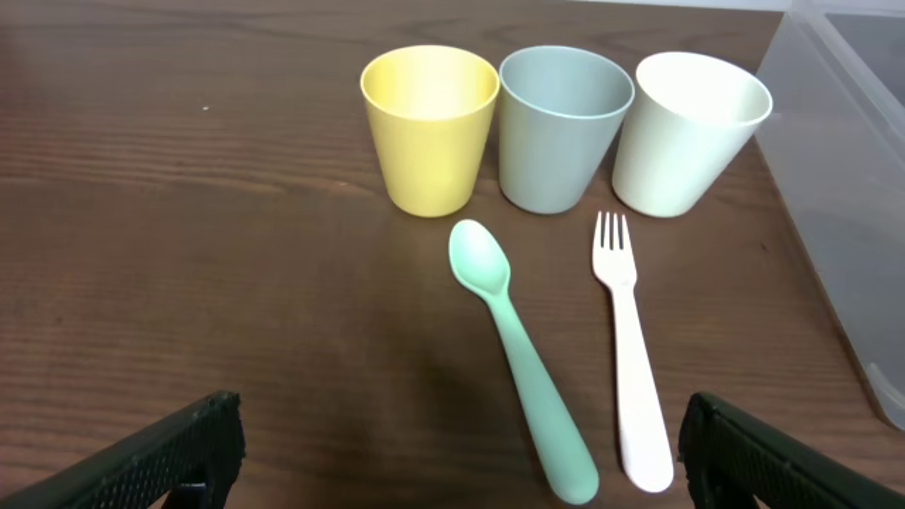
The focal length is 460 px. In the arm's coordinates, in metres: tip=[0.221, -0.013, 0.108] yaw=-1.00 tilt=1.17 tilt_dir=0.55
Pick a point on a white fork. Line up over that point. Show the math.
White fork: at (645, 453)
Spot straight below the gripper: below the image
Error right in the image ≈ 0.092 m
Error up in the image ≈ 0.030 m
Image right, in the arm's axes = (cos(yaw), sin(yaw)) = (cos(-1.00), sin(-1.00)) = (0.540, -0.841)
Image up, in the arm's axes = (-sin(yaw), cos(yaw)) = (0.841, 0.540)
Move = error right × image right + error up × image up = 0.092 × (0.540, -0.841) + 0.030 × (0.841, 0.540) = (0.075, -0.061) m
Target = tip + move = (0.221, -0.013) + (0.075, -0.061) = (0.296, -0.074) m
Distance to move = √(0.075² + (-0.061)²) = 0.097 m
Lined up already (within 0.02 m)? 0.097 ≥ 0.02, so no
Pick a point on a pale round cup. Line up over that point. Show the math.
Pale round cup: at (680, 163)
Spot straight below the gripper: below the image
Error right in the image ≈ 0.134 m
Error up in the image ≈ 0.179 m
Image right, in the arm's axes = (cos(yaw), sin(yaw)) = (cos(-1.00), sin(-1.00)) = (0.540, -0.841)
Image up, in the arm's axes = (-sin(yaw), cos(yaw)) = (0.841, 0.540)
Move = error right × image right + error up × image up = 0.134 × (0.540, -0.841) + 0.179 × (0.841, 0.540) = (0.223, -0.016) m
Target = tip + move = (0.221, -0.013) + (0.223, -0.016) = (0.444, -0.029) m
Distance to move = √(0.223² + (-0.016)²) = 0.224 m
Lined up already (within 0.02 m)? 0.224 ≥ 0.02, so no
